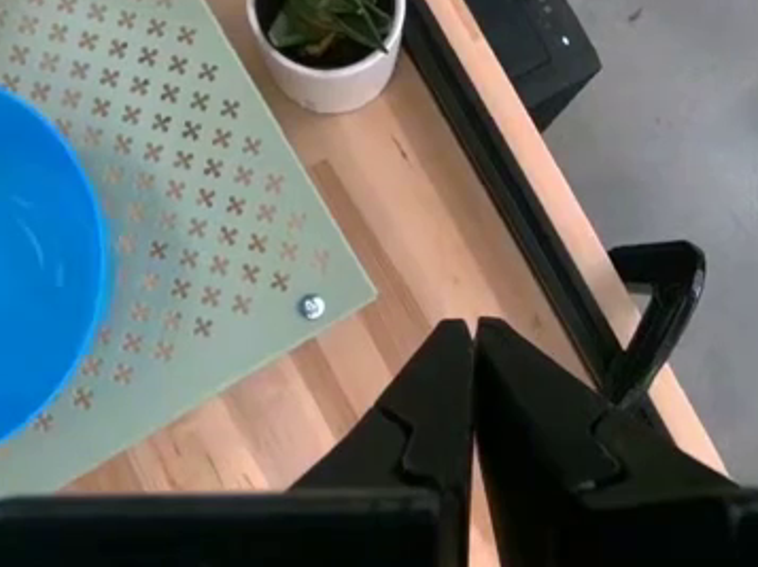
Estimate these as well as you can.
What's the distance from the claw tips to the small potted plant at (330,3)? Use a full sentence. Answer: The distance separating the small potted plant at (330,3) from the fingertips is 24.7cm.
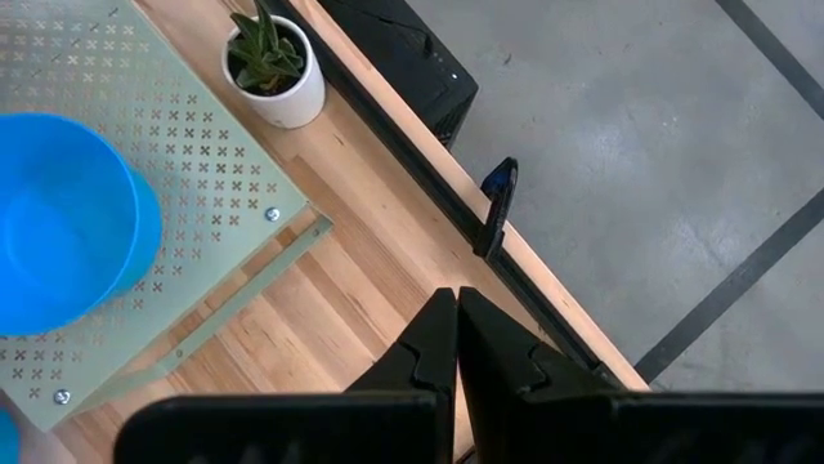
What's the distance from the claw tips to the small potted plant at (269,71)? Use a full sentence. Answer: The distance separating the small potted plant at (269,71) from the fingertips is 31.4cm.
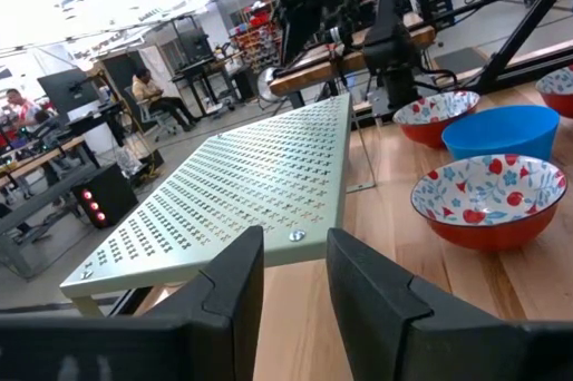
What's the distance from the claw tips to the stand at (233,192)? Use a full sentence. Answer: The distance separating the stand at (233,192) from the fingertips is 21.2cm.
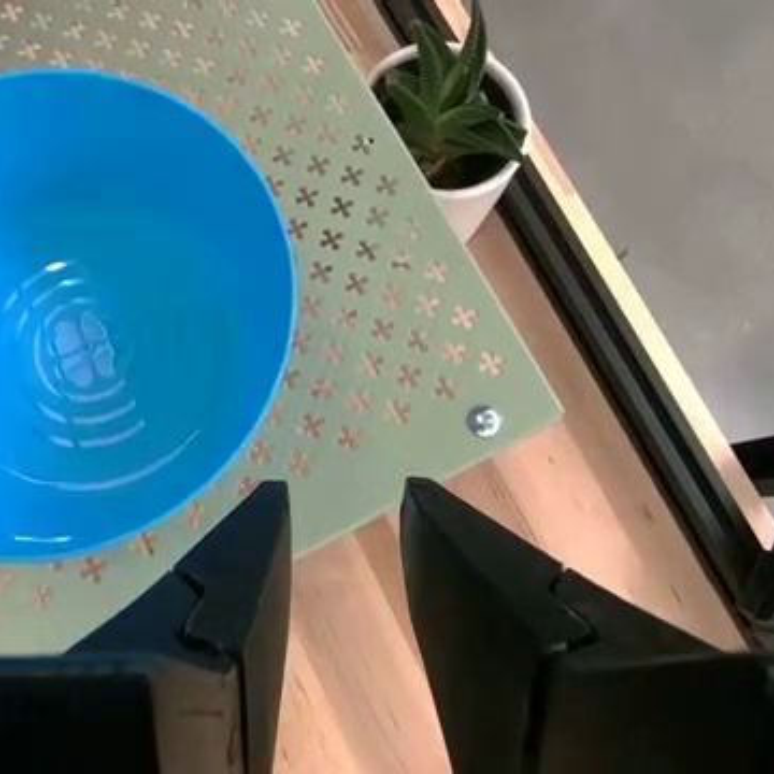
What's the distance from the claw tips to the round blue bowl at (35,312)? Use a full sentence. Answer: The distance separating the round blue bowl at (35,312) from the fingertips is 13.3cm.
